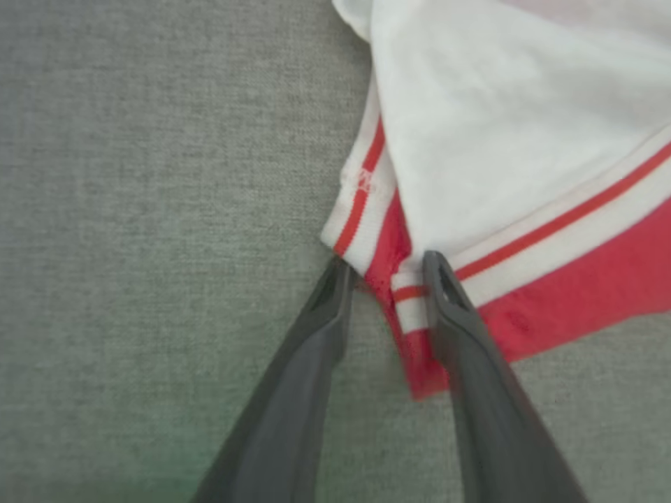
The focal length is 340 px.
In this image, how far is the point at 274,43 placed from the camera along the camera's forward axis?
0.100 metres

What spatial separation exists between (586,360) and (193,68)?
144 millimetres

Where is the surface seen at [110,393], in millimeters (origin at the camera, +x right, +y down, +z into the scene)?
(-57, 36, 93)

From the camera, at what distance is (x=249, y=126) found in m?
0.098

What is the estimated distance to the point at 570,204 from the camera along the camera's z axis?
9.6cm

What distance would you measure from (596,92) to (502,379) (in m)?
0.092

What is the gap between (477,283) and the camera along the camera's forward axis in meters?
0.097

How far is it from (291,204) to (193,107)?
39 mm

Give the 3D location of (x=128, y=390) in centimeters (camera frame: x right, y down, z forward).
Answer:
(-5.3, 3.6, 9.4)

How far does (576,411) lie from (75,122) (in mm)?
165

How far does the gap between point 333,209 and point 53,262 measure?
74 millimetres

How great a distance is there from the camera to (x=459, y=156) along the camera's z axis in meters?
0.096

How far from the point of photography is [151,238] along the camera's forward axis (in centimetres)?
9.5

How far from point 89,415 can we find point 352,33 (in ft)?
0.420

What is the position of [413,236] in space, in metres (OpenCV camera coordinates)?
(0.023, -0.004, 0.097)

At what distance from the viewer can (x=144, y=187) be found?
9.6 cm

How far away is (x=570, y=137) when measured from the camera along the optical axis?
3.75 inches

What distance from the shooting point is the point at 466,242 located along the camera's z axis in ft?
0.320
